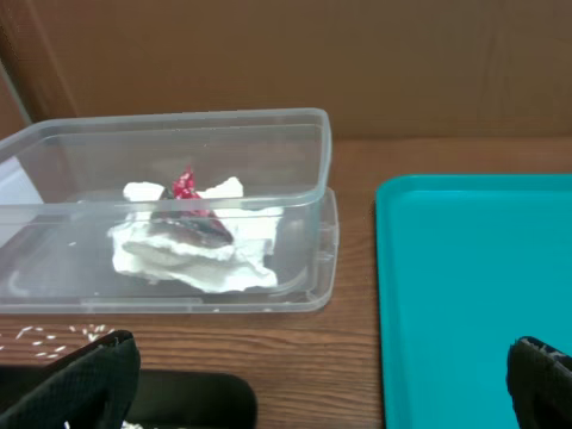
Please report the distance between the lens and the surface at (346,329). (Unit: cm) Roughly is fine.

29

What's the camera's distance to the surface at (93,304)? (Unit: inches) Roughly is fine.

13

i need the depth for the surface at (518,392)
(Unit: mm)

86

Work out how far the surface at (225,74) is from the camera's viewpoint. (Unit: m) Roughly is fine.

0.57

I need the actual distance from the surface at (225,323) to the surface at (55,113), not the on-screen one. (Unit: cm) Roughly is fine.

53

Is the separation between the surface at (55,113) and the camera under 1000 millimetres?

yes

